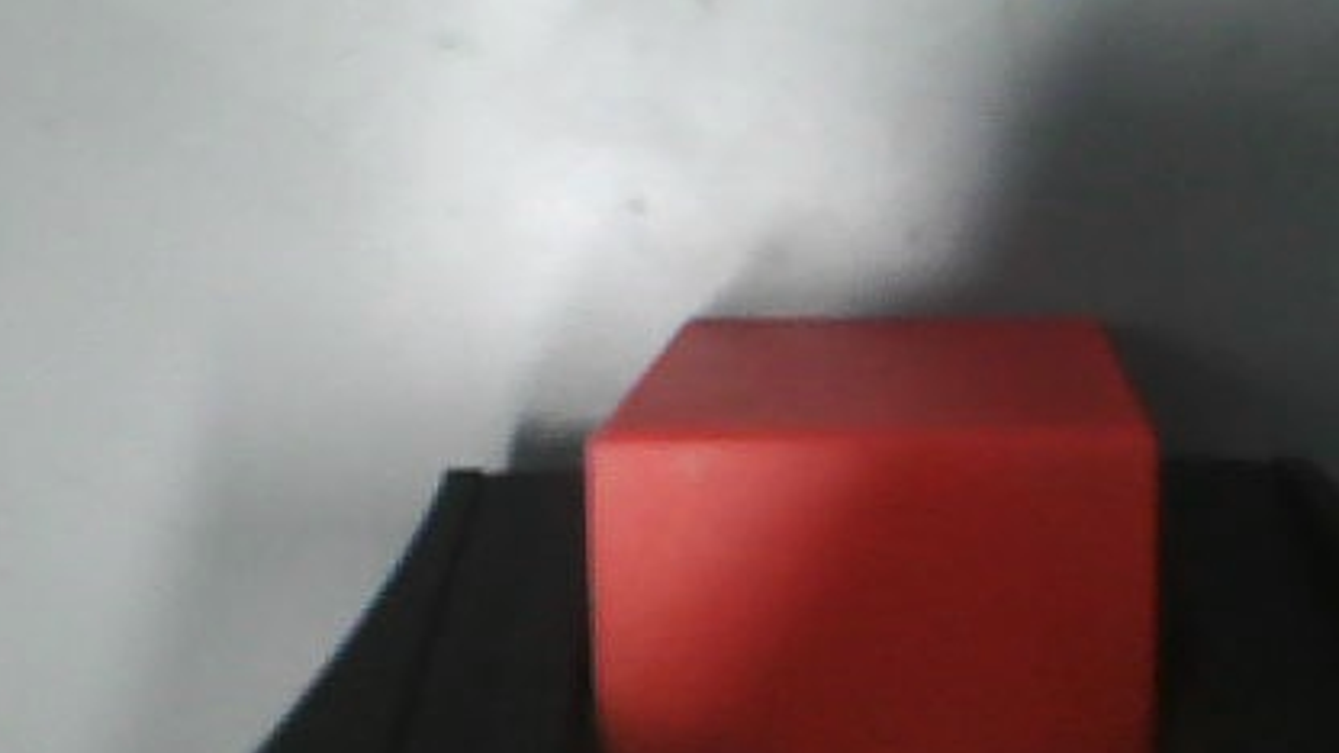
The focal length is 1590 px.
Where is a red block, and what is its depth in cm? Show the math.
Location: (870, 535)
Endpoints: (597, 645), (1153, 645)
Size in pixels = 1153 - 597 = 556 px
Actual size: about 3.2 cm
Distance = focal length * actual size / size in pixels = 1590 * 3.2 / 556 = 9.2 cm
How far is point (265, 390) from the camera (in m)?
0.141
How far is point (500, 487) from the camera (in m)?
0.110
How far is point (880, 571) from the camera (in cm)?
9.1
